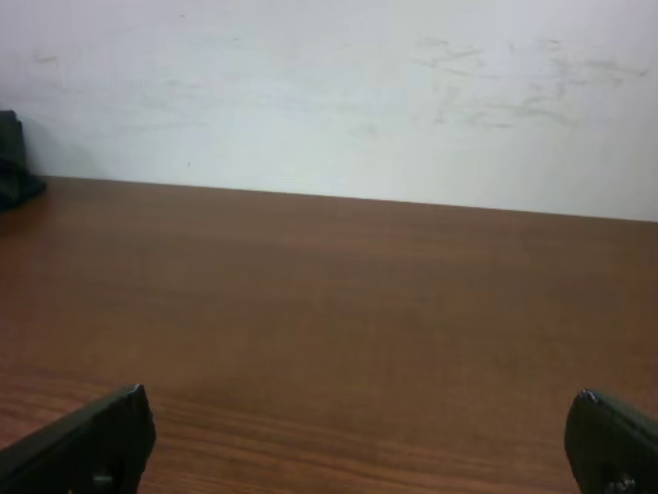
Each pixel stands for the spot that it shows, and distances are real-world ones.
Q1. Straight-line distance, pixel (3,231) to pixel (54,345)? A rough figure will do.
A1. It comes to 266 mm.

Q2. Straight-line distance, pixel (573,255) to pixel (443,231)? A rough figure will do.
A2. It comes to 149 mm.

Q3. Straight-line distance, pixel (572,106) to pixel (355,32)? A rough figure will do.
A3. It comes to 276 mm.

Q4. Where along the depth axis is pixel (573,255), counting from the camera? A rough figure will do.
A4. About 483 mm.

Q5. Camera distance of pixel (458,61)? A rough figure will do.
A5. Maybe 518 mm.

Q6. Of pixel (3,231) and pixel (54,345), is the latter farther from the camera? Answer yes or no.
A6. no

Q7. Give the depth of pixel (355,32) relative to the camera. A rough figure will do.
A7. I'd say 528 mm.

Q8. Find the distance between pixel (443,231) and the camera. A rough figure will do.
A8. Roughly 536 mm from the viewpoint.

